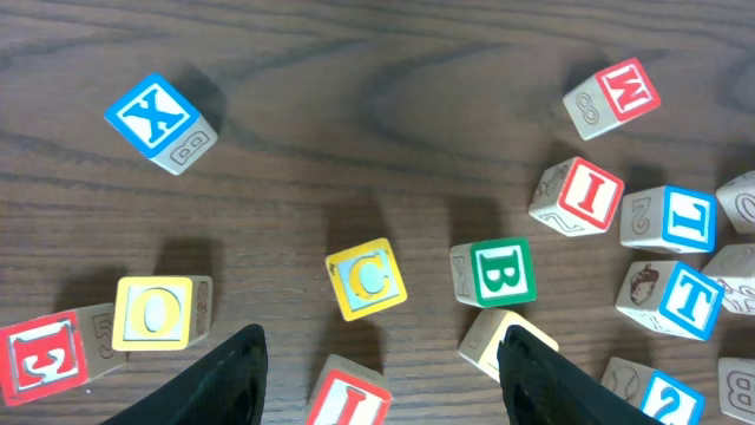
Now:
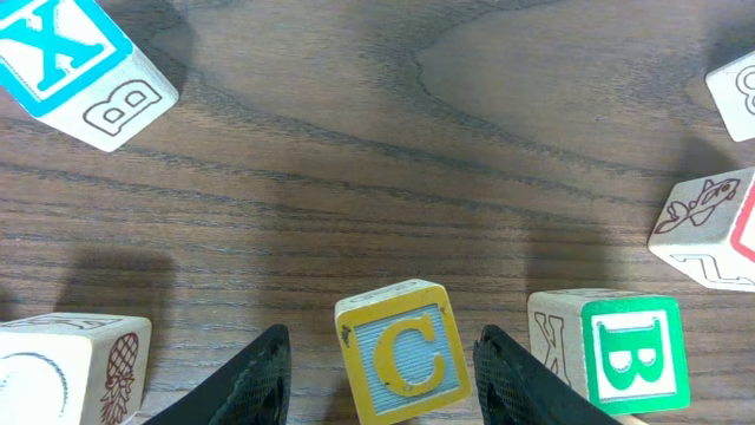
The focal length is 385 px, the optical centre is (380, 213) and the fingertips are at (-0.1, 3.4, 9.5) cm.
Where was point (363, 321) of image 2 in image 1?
[342, 260]
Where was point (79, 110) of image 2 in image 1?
[169, 152]
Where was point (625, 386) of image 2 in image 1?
[497, 290]
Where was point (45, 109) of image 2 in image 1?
[153, 153]
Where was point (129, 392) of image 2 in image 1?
[205, 318]
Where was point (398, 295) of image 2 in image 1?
[361, 246]
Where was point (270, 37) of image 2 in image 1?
[272, 95]
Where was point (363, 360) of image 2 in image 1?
[343, 281]
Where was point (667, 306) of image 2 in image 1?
[520, 242]
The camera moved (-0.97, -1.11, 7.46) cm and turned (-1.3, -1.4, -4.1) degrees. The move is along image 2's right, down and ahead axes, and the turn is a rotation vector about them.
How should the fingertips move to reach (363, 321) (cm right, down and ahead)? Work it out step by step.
Same point in image 1: (342, 260)
Lens distortion: small
Without the rotation = (342, 260) rotated by (1.3, 1.4, 4.1) degrees = (349, 249)
Disparity in y = 249 - 321 = -72 px
Pixels from centre = 249 - 213 = 36 px
Depth = (focal length * move down - pixels from centre * move ahead) / disparity = (385 * (-1.11) - 36 * 7.46) / (-72) = (-427.35 - 268.56) / (-72) = -695.91 / (-72) = 9.7 cm
Right of the camera = (x - centre x) * depth / focal length = (363 - 380) * 9.7 / 385 = -0.4 cm
Down from the camera = (y - centre y) * depth / focal length = (321 - 213) * 9.7 / 385 = 2.7 cm
Offset = (right, down, depth) - fingertips = (-0.4, 2.7, 9.7) - (-0.1, 3.4, 9.5) = (-0.3, -0.7, 0.2) cm
Would the fingertips close on that exact spot? yes
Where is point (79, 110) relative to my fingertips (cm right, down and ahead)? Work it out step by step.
Same point in image 1: (169, 152)
Lens distortion: small
Without the rotation = (169, 152) rotated by (1.3, 1.4, 4.1) degrees = (185, 129)
Disparity in x = 185 - 79 = 106 px
Pixels from centre = 185 - 380 = -195 px
Depth = (focal length * move right - pixels from centre * move ahead) / disparity = (385 * (-0.97) - (-195) * 7.46) / 106 = (-373.45 - (-1454.7)) / 106 = 1081.25 / 106 = 10.2 cm
Right of the camera = (x - centre x) * depth / focal length = (79 - 380) * 10.2 / 385 = -8.0 cm
Down from the camera = (y - centre y) * depth / focal length = (110 - 213) * 10.2 / 385 = -2.7 cm
Offset = (right, down, depth) - fingertips = (-8.0, -2.7, 10.2) - (-0.1, 3.4, 9.5) = (-7.9, -6.1, 0.7) cm
Would the fingertips close on that exact spot? no
